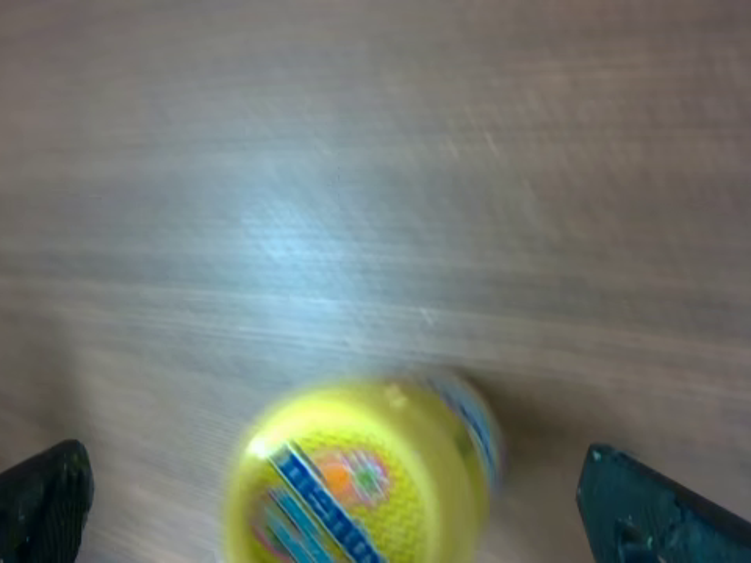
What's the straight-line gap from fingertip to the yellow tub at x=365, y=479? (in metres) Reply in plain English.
From the end effector fingertips to the yellow tub at x=365, y=479 it is 0.013 m.

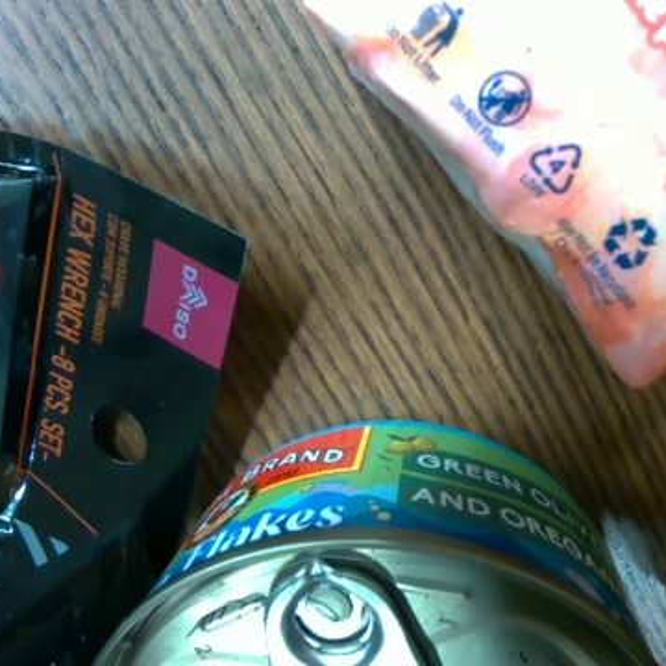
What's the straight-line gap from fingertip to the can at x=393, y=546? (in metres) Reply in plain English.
From the end effector fingertips to the can at x=393, y=546 it is 0.034 m.

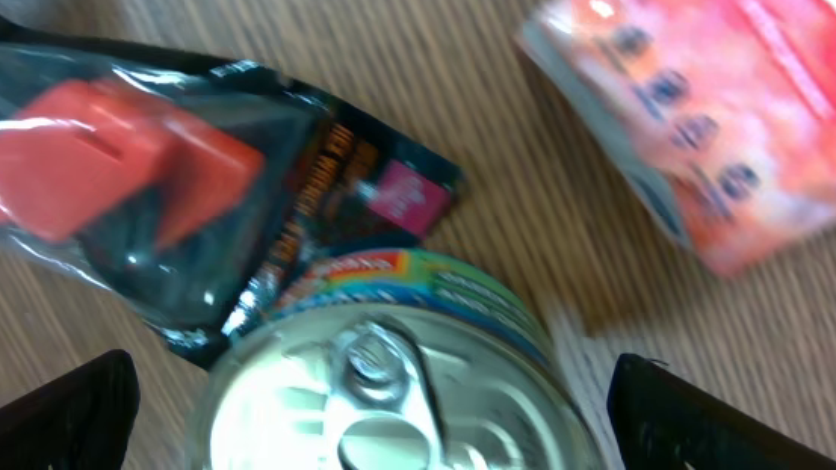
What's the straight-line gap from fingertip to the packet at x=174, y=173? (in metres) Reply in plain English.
From the end effector fingertips to the packet at x=174, y=173 it is 0.056 m.

